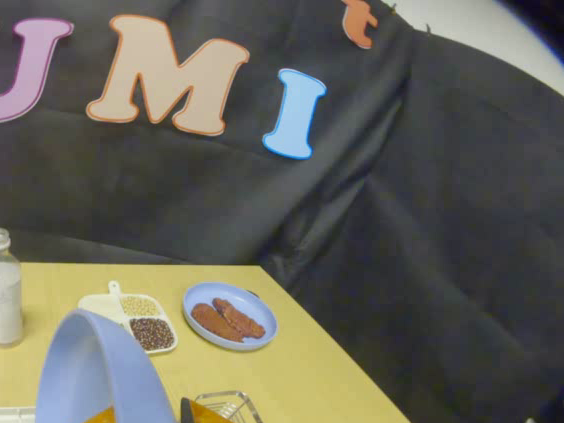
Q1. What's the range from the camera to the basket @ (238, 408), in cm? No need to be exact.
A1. 39 cm

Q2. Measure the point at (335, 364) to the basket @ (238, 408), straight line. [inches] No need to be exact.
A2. 11 in

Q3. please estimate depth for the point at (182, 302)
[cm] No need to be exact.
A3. 61 cm

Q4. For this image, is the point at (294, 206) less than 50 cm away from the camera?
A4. no

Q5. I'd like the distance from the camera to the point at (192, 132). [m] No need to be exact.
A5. 0.79 m

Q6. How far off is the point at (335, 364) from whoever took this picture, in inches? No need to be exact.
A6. 24 in

